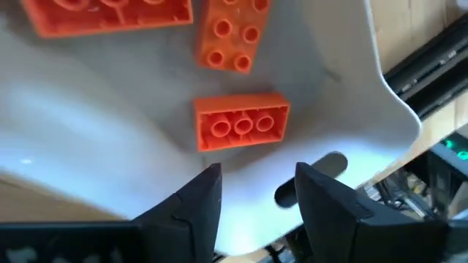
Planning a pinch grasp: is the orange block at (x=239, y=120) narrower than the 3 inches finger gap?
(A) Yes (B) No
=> A
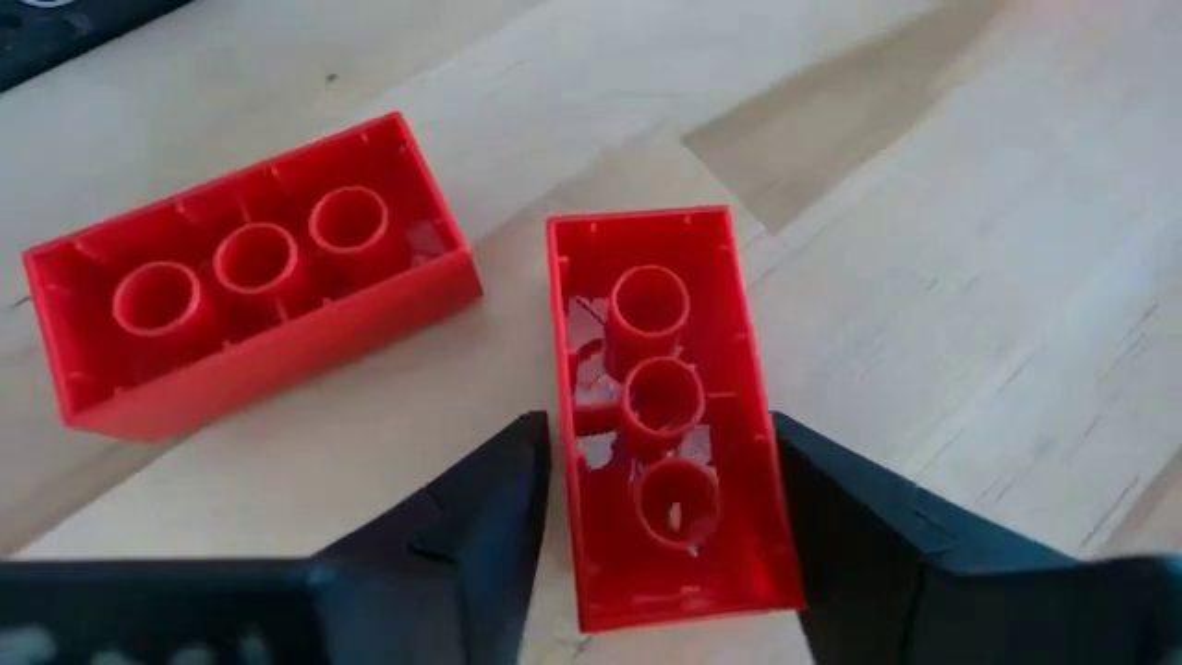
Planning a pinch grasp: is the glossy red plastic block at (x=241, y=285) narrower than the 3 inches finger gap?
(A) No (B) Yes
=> B
